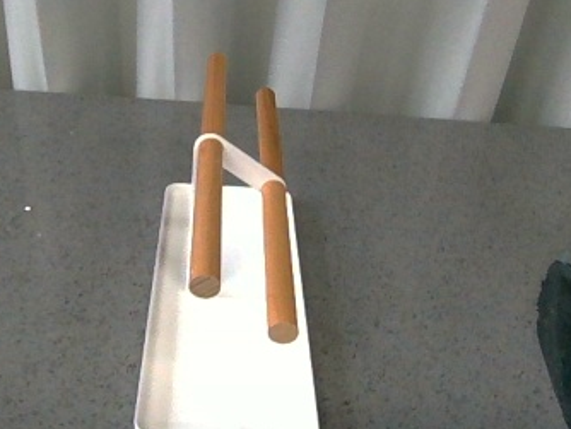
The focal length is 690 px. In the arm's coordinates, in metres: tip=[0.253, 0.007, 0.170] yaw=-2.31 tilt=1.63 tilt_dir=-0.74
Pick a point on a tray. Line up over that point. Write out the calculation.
Tray: pixel (226, 381)
Spot straight below the gripper: below the picture
Error right in the picture: about 0.021 m
Error up in the picture: about 0.233 m
Picture right, in the arm's axes = (cos(yaw), sin(yaw)) = (cos(-2.31), sin(-2.31)) = (-0.674, -0.739)
Picture up, in the arm's axes = (-sin(yaw), cos(yaw)) = (0.739, -0.674)
Move = error right * picture right + error up * picture up = 0.021 * (-0.674, -0.739) + 0.233 * (0.739, -0.674) = (0.158, -0.173) m
Target = tip + move = (0.253, 0.007) + (0.158, -0.173) = (0.411, -0.166) m
Distance to move = sqrt(0.158^2 + (-0.173)^2) = 0.234 m
Lined up before moving (within 0.02 m)? 0.234 >= 0.02, so no
